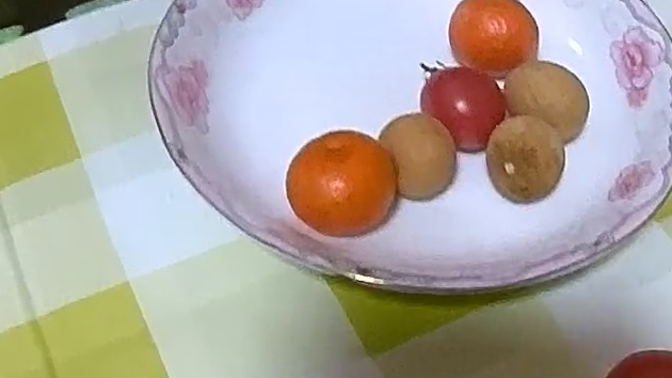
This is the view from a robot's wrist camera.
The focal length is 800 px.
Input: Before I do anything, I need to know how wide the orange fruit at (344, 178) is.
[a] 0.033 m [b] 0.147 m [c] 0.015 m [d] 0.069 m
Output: [a]
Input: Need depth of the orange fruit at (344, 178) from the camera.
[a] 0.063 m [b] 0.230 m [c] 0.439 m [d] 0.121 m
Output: [b]
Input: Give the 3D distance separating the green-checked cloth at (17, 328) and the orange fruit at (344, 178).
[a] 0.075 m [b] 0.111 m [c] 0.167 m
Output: [b]
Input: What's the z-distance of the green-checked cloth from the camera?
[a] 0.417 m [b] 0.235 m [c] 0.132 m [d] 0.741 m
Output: [b]
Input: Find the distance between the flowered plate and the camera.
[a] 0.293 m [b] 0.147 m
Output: [a]
